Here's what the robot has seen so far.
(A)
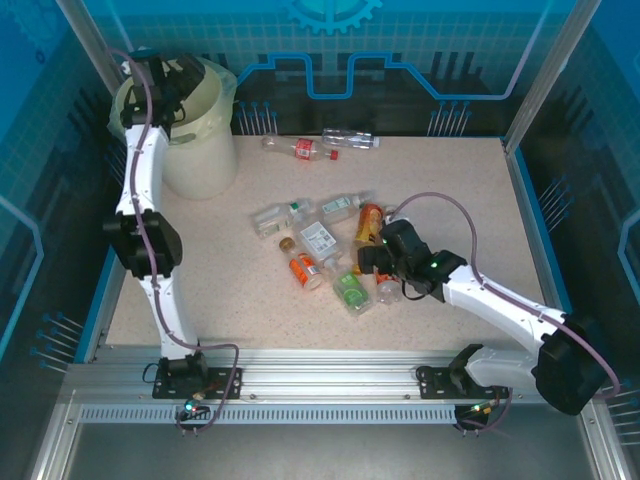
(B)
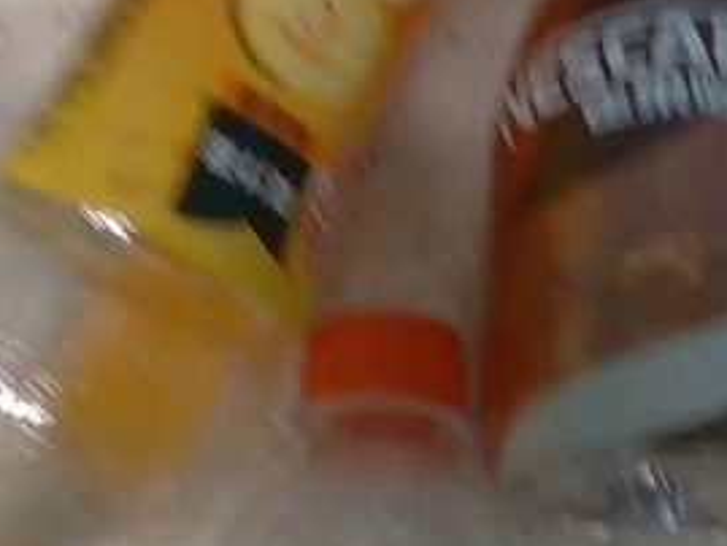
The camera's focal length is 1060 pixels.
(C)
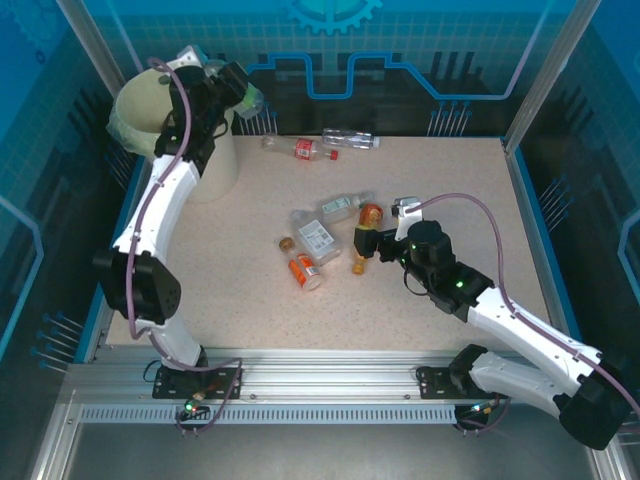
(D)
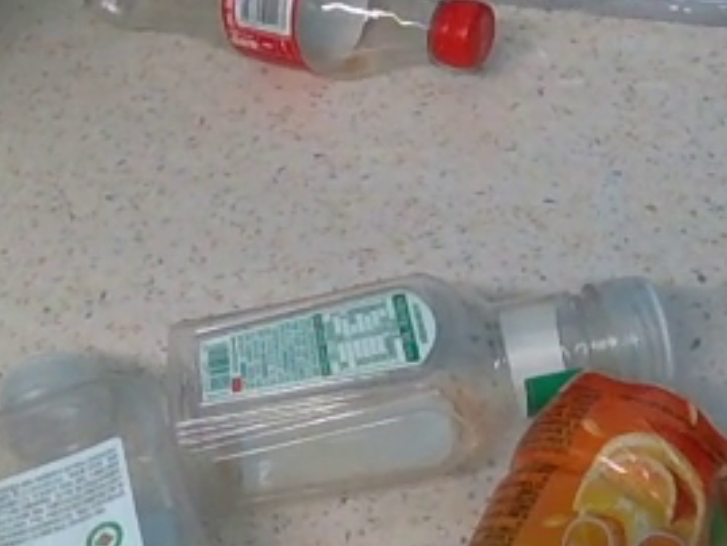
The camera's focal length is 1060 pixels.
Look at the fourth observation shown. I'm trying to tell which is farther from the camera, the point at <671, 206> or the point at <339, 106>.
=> the point at <339, 106>
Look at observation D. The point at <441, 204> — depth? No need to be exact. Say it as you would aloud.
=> forty-seven centimetres
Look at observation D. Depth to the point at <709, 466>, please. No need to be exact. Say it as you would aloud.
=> thirty centimetres
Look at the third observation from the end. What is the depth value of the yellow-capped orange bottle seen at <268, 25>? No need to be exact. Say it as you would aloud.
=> eighteen centimetres
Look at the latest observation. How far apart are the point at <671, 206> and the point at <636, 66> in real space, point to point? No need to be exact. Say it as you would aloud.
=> nine centimetres
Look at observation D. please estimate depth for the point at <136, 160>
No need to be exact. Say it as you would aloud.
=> fifty-two centimetres
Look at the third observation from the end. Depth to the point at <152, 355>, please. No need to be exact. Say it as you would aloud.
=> seventeen centimetres
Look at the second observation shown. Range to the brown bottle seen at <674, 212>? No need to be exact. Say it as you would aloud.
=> seventeen centimetres
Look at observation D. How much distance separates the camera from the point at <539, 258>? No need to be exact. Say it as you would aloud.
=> forty-three centimetres
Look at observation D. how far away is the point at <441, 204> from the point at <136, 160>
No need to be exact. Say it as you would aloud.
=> sixteen centimetres
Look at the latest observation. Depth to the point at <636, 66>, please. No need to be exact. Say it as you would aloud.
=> fifty-one centimetres
